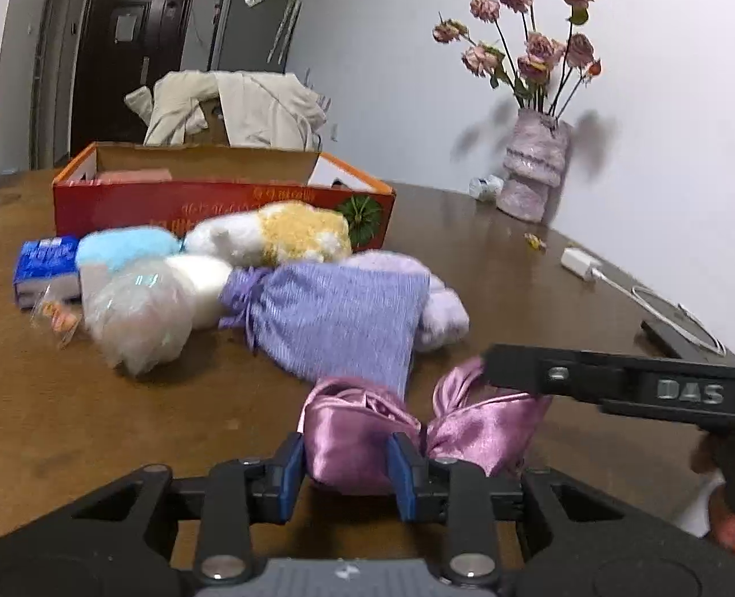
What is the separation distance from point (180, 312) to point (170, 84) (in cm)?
115.2

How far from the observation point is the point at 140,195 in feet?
1.037

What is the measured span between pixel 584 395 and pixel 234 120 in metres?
1.234

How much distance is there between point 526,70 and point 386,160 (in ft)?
2.981

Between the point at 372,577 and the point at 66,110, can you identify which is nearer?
the point at 372,577

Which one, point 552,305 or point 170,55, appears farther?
point 170,55

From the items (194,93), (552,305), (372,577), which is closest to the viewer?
(372,577)

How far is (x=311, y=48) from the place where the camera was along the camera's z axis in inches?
92.43

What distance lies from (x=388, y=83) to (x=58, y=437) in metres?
1.685

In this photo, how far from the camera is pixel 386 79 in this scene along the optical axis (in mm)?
1559

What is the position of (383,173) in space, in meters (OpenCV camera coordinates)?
(0.062, -0.481, 1.602)

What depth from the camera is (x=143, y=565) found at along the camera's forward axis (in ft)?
0.164

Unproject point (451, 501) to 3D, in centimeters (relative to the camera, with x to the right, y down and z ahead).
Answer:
(1.8, 4.2, 8.1)

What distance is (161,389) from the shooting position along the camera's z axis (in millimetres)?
207

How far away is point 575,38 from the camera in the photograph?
627 millimetres

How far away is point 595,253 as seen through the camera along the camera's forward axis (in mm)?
801

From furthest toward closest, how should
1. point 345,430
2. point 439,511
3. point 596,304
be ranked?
point 596,304 → point 345,430 → point 439,511

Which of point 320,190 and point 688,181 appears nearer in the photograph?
point 320,190

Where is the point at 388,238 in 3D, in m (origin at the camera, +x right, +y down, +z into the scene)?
(0.026, -0.073, 0.518)

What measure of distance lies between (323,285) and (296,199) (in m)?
0.155

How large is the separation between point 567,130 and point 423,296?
0.736 meters

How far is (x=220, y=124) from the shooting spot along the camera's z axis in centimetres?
113.8

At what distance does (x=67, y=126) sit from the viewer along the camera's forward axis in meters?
3.504
